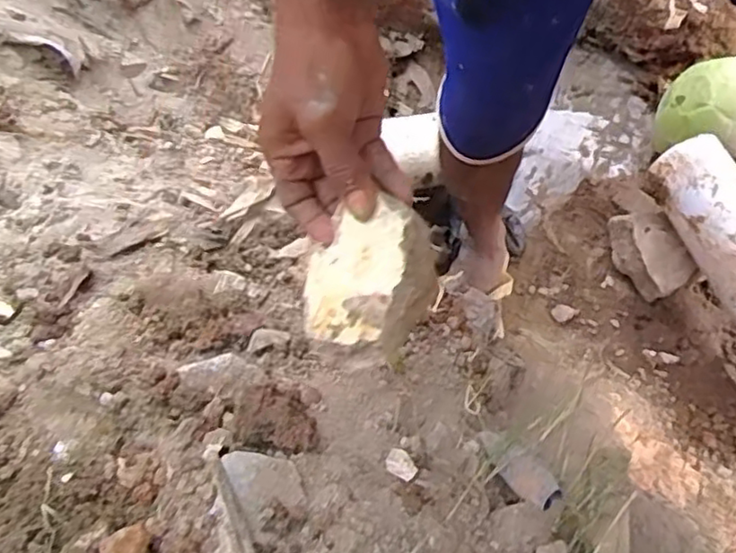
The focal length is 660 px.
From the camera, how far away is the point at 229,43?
0.93 m

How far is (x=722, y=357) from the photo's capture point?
1.01 metres

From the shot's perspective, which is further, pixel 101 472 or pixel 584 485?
pixel 584 485

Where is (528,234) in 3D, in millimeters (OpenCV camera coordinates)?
(280, -73, 1155)

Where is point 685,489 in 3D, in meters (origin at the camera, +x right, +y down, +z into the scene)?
(0.331, 0.222, 0.689)

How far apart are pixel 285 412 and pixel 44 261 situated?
25.9 centimetres

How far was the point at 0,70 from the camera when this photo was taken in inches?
29.33

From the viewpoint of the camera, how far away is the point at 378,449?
1.630ft

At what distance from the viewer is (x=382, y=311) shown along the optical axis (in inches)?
15.49

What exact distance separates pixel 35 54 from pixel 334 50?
22.25 inches

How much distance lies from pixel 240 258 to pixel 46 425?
0.845 ft

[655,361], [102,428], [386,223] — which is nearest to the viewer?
[386,223]

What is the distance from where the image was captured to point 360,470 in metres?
0.47

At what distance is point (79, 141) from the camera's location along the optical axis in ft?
2.53

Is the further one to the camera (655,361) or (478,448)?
(655,361)

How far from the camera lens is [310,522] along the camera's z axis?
0.41 meters

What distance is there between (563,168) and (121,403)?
955mm

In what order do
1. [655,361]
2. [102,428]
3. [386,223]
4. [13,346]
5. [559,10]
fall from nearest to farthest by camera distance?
[386,223]
[102,428]
[13,346]
[559,10]
[655,361]

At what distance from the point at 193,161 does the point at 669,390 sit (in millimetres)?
747

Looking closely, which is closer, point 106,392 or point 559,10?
point 106,392

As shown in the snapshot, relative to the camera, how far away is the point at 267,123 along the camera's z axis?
1.326 ft

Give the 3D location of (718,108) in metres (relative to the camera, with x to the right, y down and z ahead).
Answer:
(0.557, -0.267, 1.049)

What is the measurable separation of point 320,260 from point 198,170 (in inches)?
18.10
